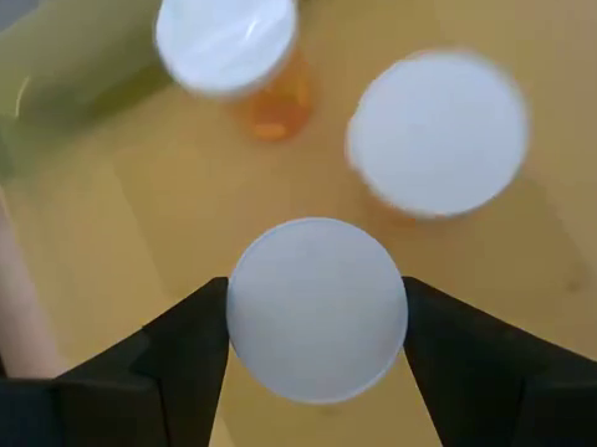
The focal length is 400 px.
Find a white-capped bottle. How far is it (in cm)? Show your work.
Position in the image: (316, 308)
Opposite edges: (317, 217), (317, 404)
Span in pixels = 404 − 217 = 187 px
True span ≈ 4.5 cm
Depth = focal length × true span ÷ span in pixels = 400 × 4.5 ÷ 187 = 9.6 cm
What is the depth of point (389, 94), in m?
0.109
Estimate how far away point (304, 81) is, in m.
0.176
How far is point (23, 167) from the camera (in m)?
0.159
